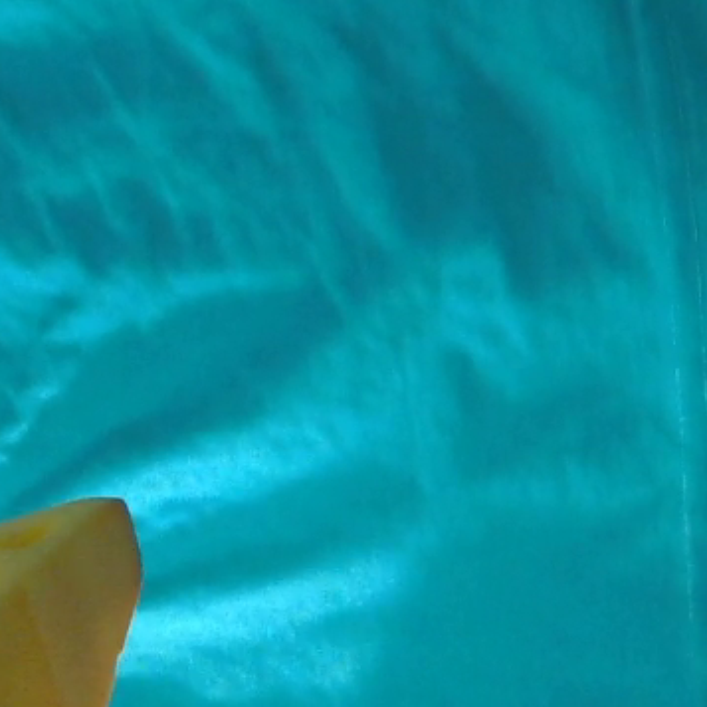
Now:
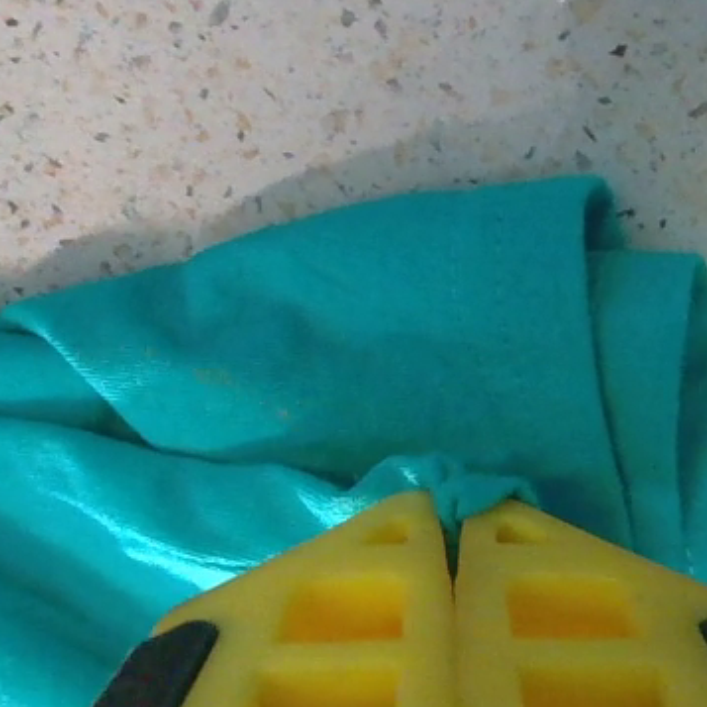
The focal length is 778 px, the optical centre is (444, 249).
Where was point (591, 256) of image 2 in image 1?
[678, 205]
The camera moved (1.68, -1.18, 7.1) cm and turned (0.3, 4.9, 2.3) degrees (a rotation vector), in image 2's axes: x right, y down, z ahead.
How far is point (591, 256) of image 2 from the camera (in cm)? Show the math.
Match in image 1: (678, 205)
Lens distortion: small
Without the rotation = (678, 205) rotated by (-0.3, -4.9, -2.3) degrees = (605, 202)
Shift in y = 202 - 256 = -54 px
Pixels from centre = 202 - 249 = -47 px
Depth = (focal length * move down - pixels from centre * move ahead) / shift = (778 * (-1.18) - (-47) * 7.1) / (-54) = (-918.04 - (-333.7)) / (-54) = -584.34 / (-54) = 10.8 cm
